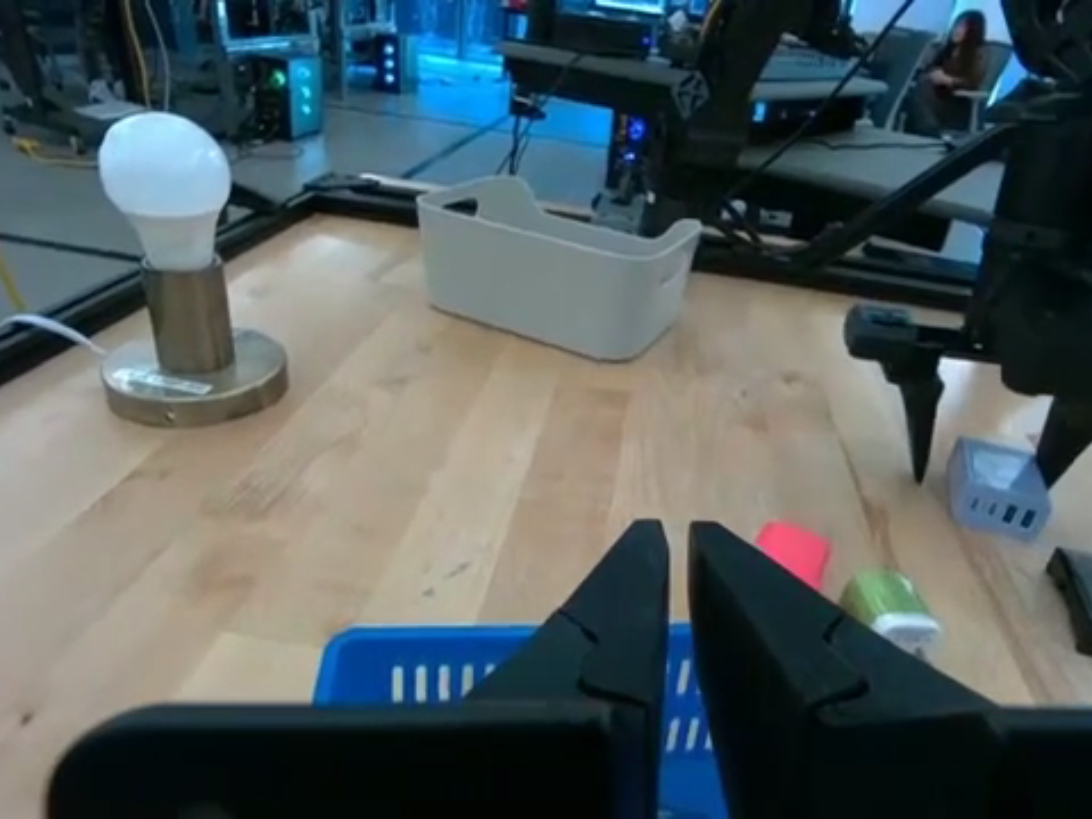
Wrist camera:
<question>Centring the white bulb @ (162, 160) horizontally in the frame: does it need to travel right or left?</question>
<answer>right</answer>
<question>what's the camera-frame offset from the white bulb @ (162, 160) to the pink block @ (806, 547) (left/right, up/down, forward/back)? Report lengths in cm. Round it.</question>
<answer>right 31; down 18; back 3</answer>
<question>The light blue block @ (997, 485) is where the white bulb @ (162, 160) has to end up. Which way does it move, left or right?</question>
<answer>right</answer>
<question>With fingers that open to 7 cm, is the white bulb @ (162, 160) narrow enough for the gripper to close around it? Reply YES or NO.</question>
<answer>YES</answer>
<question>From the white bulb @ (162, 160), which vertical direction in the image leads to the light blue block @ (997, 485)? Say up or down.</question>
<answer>down</answer>
